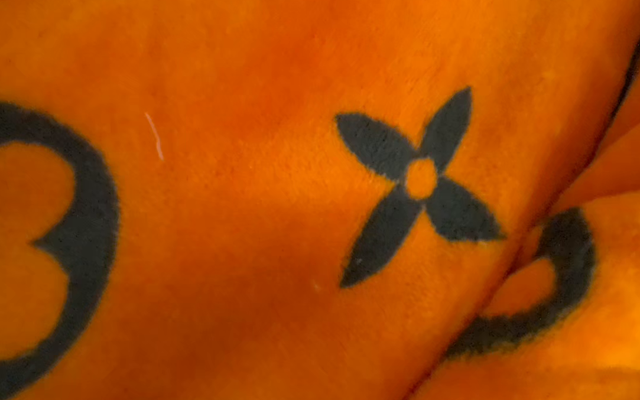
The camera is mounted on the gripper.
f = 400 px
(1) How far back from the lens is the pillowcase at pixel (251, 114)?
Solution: 9.7 cm
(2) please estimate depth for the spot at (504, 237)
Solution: 10.4 cm
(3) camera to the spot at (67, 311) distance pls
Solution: 8.3 cm
